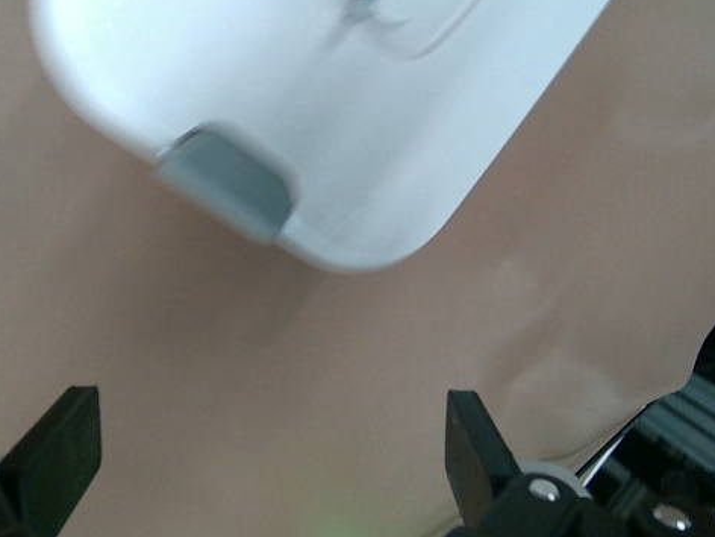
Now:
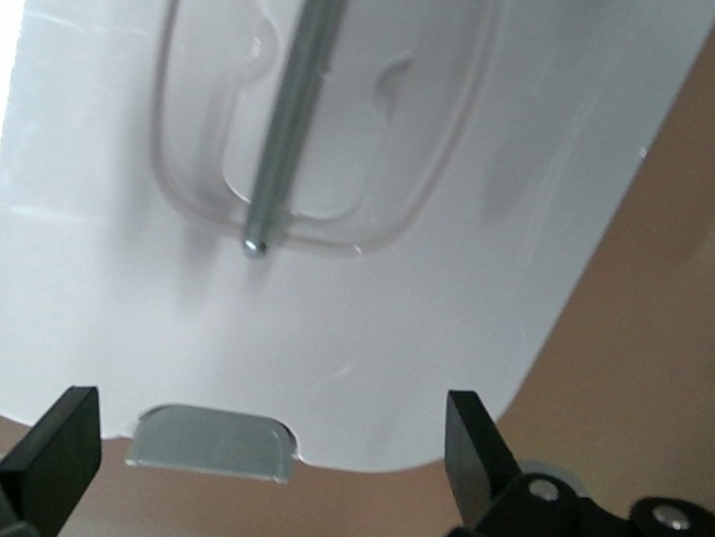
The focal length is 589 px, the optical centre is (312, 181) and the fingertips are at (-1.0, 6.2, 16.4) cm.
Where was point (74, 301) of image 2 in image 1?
out of view
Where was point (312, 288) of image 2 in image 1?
[359, 70]
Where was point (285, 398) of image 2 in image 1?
[307, 155]
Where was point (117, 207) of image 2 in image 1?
out of view
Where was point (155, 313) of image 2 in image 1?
[252, 38]
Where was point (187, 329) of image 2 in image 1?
[268, 63]
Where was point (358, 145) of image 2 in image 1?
out of view
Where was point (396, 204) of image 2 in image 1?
[428, 31]
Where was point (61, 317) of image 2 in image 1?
[183, 8]
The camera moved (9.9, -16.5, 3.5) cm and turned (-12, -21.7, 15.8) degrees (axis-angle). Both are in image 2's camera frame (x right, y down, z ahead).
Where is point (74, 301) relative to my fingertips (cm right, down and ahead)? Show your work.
In image 1: out of view, so can't triangulate
Depth by eye ≈ 19.9 cm
Right of the camera = (x − centre x) × depth / focal length = (74 − 312) × 19.9 / 589 = -8.0 cm
Down from the camera = (y − centre y) × depth / focal length = (301 − 181) × 19.9 / 589 = 4.1 cm
Offset = (right, down, depth) − fingertips = (-8.0, 4.1, 19.9) − (-1.0, 6.2, 16.4) = (-7.0, -2.1, 3.5) cm
Between the fingers? no
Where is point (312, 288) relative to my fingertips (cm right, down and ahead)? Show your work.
In image 1: (359, 70)
Lens distortion: small
Corrected for the turn = (359, 70) rotated by (12, 21.7, -15.8) degrees = (554, -129)
Shift in y = -129 − 288 = -417 px
Pixels from centre = -129 − 181 = -310 px
Depth = (focal length × move down − pixels from centre × move ahead) / shift = (589 × (-16.5) − (-310) × 3.5) / (-417) = (-9718.5 − (-1085)) / (-417) = -8633.5 / (-417) = 20.7 cm
Right of the camera = (x − centre x) × depth / focal length = (312 − 312) × 20.7 / 589 = 0.0 cm
Down from the camera = (y − centre y) × depth / focal length = (288 − 181) × 20.7 / 589 = 3.8 cm
Offset = (right, down, depth) − fingertips = (0.0, 3.8, 20.7) − (-1.0, 6.2, 16.4) = (1.0, -2.4, 4.3) cm
Between the fingers? no
